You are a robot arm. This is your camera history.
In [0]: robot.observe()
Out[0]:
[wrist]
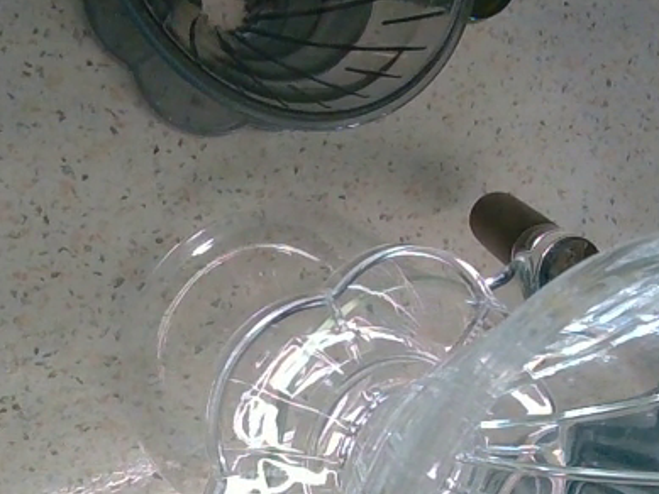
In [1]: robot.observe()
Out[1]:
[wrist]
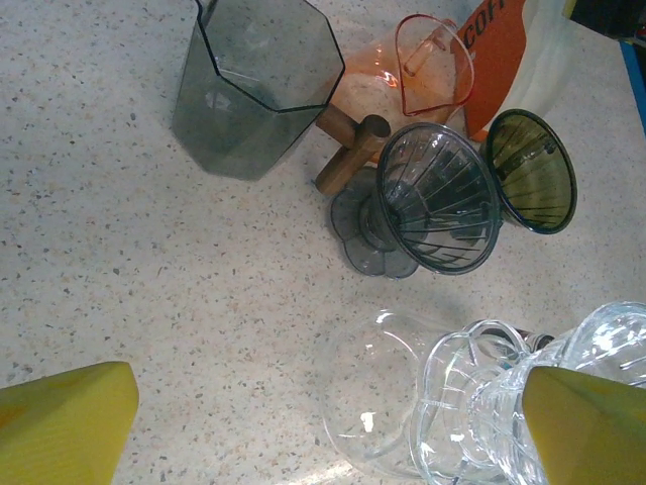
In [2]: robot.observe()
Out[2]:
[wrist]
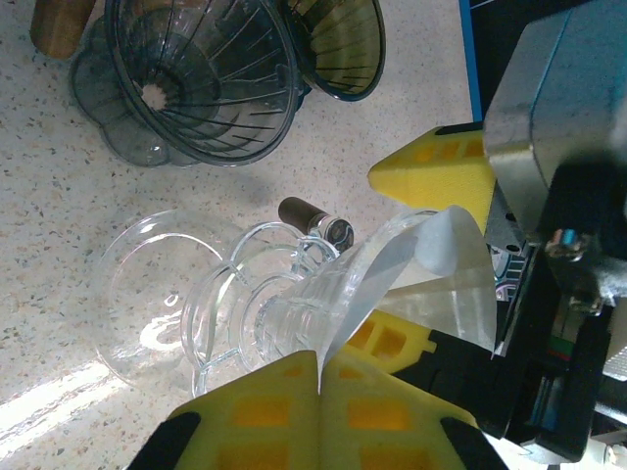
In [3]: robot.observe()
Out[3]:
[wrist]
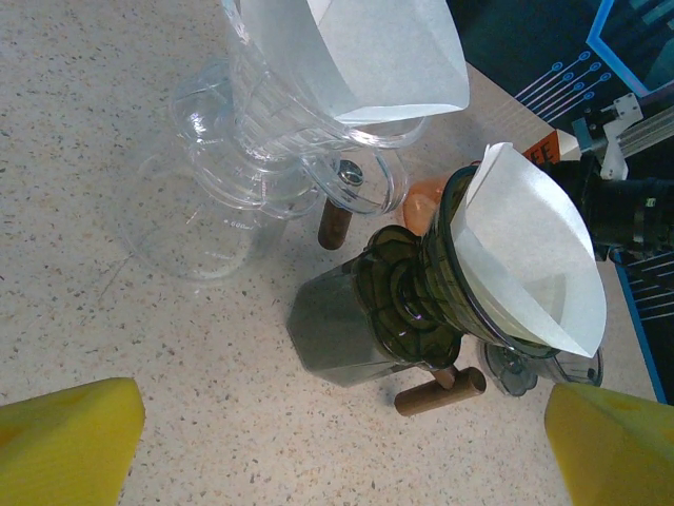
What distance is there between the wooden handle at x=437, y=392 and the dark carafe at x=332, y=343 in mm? 90
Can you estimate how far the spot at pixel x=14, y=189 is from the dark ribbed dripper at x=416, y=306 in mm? 250
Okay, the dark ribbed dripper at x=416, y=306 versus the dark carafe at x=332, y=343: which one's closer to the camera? dark ribbed dripper
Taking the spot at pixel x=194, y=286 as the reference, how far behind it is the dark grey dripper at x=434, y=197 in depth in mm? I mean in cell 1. 53
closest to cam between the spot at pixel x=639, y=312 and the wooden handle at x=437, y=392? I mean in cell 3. wooden handle at x=437, y=392
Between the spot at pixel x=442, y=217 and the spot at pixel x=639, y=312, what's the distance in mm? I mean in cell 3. 799
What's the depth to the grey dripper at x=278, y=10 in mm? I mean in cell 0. 240
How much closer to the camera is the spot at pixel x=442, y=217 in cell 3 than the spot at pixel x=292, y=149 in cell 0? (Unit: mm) 74
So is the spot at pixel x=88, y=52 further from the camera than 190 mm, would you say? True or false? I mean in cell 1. True.
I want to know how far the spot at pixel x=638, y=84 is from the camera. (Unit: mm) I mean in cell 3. 754
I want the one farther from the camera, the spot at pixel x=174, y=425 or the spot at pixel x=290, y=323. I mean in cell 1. spot at pixel x=290, y=323
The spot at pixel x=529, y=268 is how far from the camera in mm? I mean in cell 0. 186
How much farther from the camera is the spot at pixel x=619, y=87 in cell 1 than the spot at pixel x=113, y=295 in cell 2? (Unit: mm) 361
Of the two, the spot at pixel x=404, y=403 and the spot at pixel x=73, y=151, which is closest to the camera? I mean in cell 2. spot at pixel x=404, y=403
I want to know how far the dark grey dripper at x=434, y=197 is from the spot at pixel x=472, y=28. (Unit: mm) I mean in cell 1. 209
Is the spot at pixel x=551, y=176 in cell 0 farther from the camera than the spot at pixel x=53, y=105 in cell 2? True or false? True.
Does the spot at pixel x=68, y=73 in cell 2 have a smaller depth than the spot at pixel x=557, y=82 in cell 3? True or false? True.
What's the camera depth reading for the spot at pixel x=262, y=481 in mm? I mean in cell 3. 266
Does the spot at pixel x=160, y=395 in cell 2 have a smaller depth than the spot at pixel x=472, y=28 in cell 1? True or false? True.
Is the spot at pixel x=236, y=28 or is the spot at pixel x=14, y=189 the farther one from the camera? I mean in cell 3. spot at pixel x=14, y=189
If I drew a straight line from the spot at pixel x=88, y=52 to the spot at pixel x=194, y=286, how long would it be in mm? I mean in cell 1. 172
